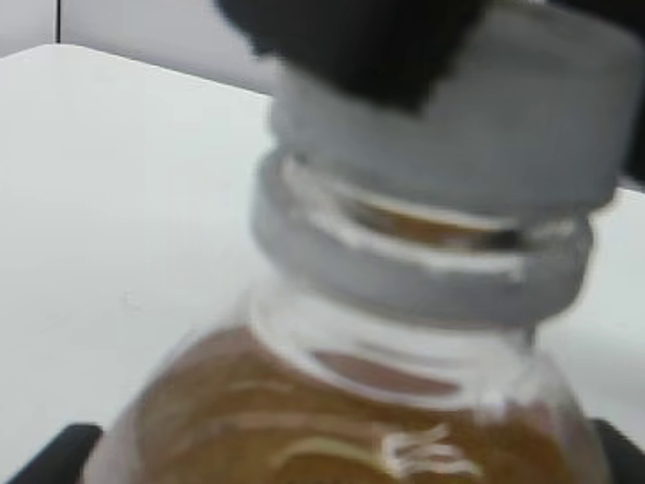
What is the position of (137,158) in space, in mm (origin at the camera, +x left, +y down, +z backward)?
(116, -52, -544)

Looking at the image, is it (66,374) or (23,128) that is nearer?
(66,374)

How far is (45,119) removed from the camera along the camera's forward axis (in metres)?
0.575

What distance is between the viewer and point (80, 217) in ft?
1.536

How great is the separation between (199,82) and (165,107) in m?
0.068

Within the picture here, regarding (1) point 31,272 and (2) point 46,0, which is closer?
(1) point 31,272

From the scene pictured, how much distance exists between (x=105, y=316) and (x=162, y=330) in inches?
1.06

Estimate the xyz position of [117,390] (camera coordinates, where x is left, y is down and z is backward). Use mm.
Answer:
(82, 59, -348)

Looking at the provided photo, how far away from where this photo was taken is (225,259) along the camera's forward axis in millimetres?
451

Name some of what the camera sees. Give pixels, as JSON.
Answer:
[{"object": "cap", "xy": [493, 119]}]

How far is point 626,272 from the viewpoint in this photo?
1.665ft

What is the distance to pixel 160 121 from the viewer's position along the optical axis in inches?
23.69

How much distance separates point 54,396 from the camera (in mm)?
340

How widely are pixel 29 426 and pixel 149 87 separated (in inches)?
15.06

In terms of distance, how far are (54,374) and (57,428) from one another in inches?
1.24

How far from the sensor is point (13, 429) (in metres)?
0.321

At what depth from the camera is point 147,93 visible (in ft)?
2.120

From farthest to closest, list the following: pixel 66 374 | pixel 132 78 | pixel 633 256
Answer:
pixel 132 78
pixel 633 256
pixel 66 374
